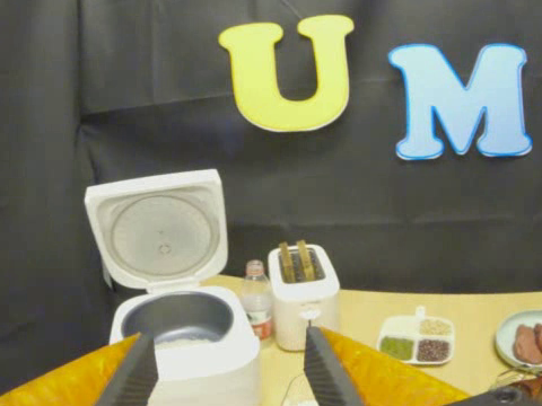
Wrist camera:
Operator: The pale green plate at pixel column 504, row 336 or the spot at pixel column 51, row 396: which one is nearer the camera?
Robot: spot at pixel column 51, row 396
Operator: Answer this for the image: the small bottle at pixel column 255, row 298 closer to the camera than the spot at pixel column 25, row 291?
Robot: yep
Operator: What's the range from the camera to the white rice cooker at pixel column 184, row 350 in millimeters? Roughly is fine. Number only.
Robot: 497
